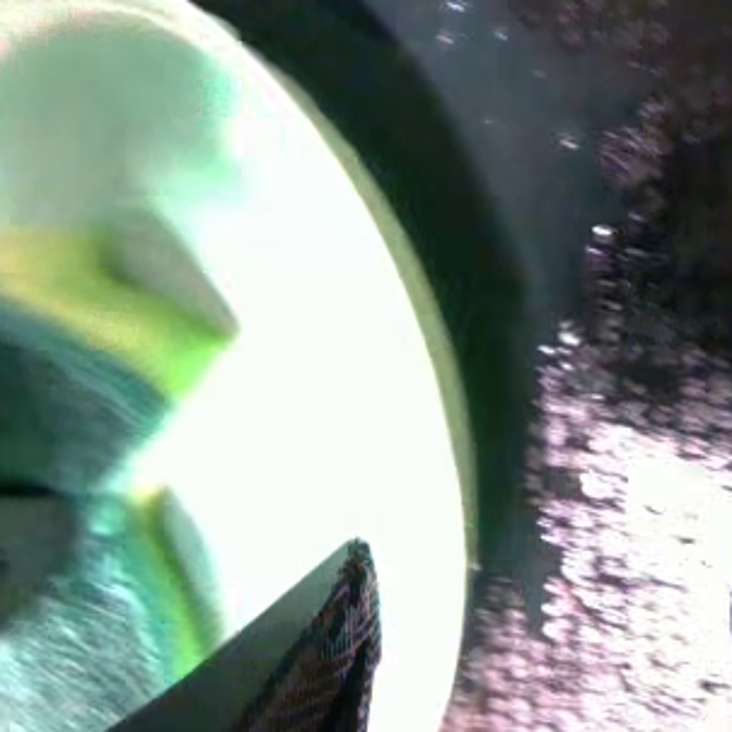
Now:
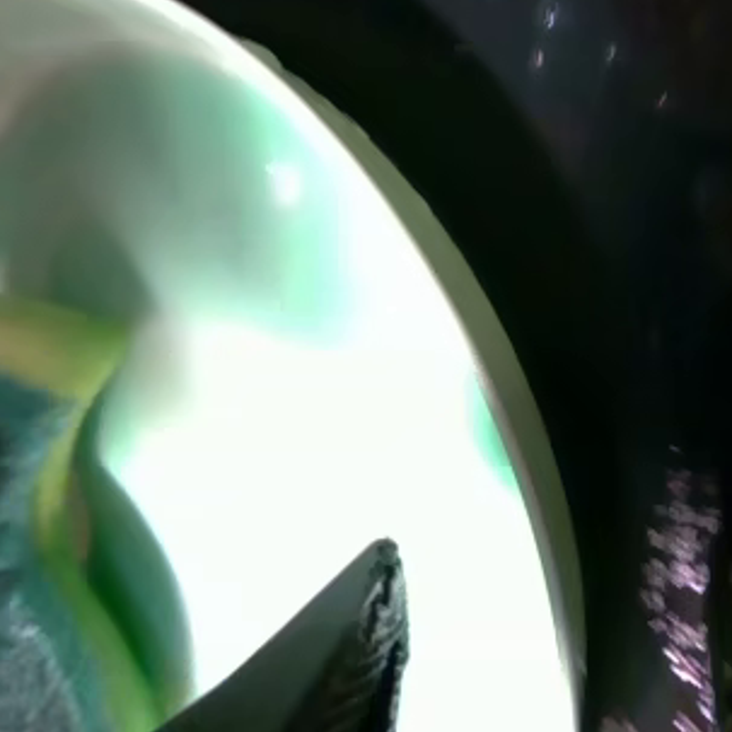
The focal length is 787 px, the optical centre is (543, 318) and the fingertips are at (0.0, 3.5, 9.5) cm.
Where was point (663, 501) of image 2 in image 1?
[536, 395]
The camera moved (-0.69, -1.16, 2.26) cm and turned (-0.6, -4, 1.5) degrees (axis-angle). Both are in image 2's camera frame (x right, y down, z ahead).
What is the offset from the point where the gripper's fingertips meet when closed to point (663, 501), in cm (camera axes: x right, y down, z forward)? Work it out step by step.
Match in image 1: (536, 395)
Lens distortion: small
Without the rotation = (536, 395) rotated by (0.6, 4, -1.5) degrees = (593, 386)
Disparity in y = 386 - 501 = -115 px
Pixels from centre = 386 - 318 = 68 px
Depth = (focal length · move down - pixels from centre · move ahead) / disparity = (787 · (-1.16) - 68 · 2.26) / (-115) = (-912.92 - 153.68) / (-115) = -1066.6 / (-115) = 9.3 cm
Right of the camera = (x - centre x) · depth / focal length = (663 - 543) · 9.3 / 787 = 1.4 cm
Down from the camera = (y - centre y) · depth / focal length = (501 - 318) · 9.3 / 787 = 2.2 cm
Offset = (right, down, depth) - fingertips = (1.4, 2.2, 9.3) - (0.0, 3.5, 9.5) = (1.4, -1.3, -0.2) cm
Between the fingers? maybe
